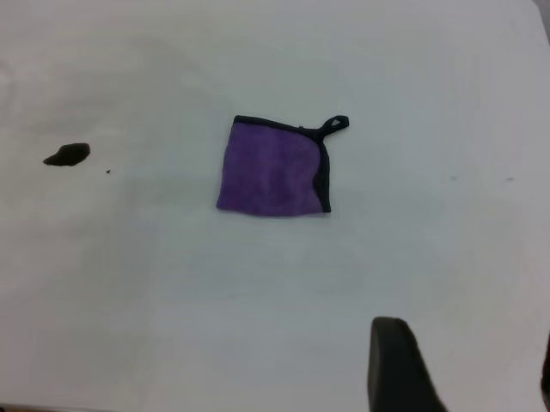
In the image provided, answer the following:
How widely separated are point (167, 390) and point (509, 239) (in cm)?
35.7

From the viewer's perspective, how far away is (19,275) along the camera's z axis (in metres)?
0.510

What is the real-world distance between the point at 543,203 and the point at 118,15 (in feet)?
1.840

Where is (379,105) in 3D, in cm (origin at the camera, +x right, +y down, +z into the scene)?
(12.8, -12.4, 61.4)

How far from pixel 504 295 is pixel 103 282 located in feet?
1.249

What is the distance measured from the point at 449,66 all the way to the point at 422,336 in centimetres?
34.4

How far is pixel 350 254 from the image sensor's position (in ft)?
1.700

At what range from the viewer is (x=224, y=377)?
0.460 metres

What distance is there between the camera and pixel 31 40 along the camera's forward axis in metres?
0.668

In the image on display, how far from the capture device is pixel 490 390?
453mm

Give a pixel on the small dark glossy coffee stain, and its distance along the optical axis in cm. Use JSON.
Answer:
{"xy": [66, 155], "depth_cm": 58.0}

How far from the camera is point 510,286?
1.641ft

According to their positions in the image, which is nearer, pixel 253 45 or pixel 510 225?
pixel 510 225

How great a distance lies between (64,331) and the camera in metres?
0.482

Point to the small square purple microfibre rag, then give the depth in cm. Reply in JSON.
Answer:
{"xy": [273, 167], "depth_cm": 56.6}

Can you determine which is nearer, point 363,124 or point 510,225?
point 510,225

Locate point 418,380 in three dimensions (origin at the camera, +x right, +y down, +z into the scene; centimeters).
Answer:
(2.7, 3.1, 9.6)

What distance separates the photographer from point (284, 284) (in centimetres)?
50.2

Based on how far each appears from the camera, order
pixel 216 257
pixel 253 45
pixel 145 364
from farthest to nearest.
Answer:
pixel 253 45 → pixel 216 257 → pixel 145 364
